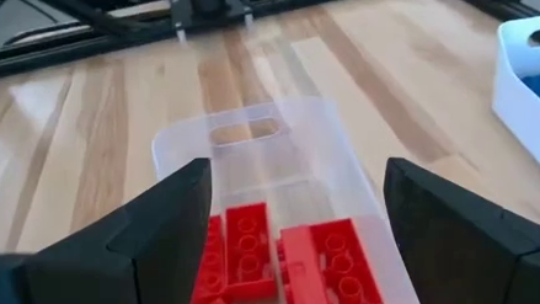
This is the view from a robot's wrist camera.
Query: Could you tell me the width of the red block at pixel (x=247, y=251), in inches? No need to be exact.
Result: 1 inch.
